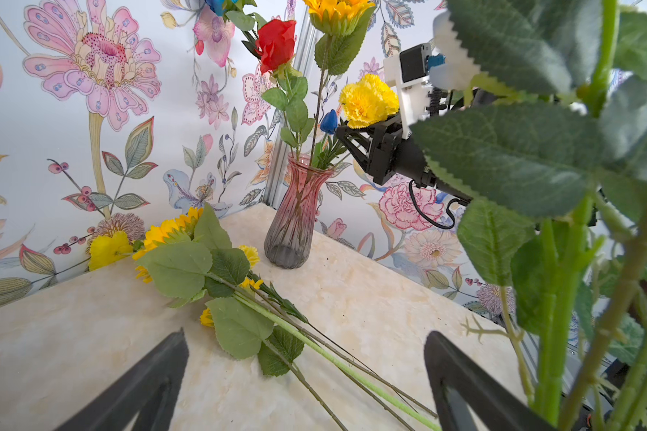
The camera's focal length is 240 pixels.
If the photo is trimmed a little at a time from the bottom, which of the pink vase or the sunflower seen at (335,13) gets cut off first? the pink vase
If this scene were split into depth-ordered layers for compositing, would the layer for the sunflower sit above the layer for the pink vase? yes
